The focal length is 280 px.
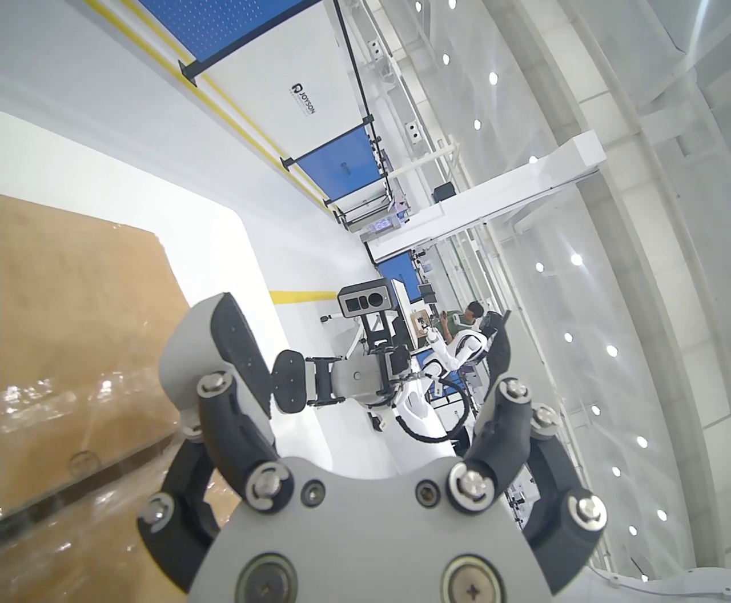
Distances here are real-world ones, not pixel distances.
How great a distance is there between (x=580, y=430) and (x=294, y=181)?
770.7cm

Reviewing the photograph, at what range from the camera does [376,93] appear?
5.276 m

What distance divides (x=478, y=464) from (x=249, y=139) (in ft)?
10.118

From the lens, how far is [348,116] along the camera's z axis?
2.707m

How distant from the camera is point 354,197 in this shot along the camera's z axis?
178.81 inches

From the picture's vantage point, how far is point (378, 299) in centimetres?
33.2

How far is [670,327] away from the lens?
390.5 centimetres

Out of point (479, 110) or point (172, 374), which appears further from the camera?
point (479, 110)

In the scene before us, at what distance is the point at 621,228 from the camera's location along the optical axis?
437.7 centimetres

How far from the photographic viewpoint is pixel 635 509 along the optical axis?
5356mm

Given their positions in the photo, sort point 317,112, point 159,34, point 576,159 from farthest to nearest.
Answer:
point 576,159 → point 317,112 → point 159,34

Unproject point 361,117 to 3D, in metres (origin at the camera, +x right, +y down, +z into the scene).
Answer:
(-0.113, -1.902, 2.772)

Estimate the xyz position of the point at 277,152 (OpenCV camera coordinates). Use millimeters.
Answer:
(-1035, -1628, 2929)

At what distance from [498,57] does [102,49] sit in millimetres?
5934

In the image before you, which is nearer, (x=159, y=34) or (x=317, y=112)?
(x=159, y=34)

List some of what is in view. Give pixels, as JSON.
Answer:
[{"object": "box", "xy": [73, 309]}]

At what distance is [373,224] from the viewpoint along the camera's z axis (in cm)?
572.7

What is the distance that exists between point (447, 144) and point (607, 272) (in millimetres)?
4070
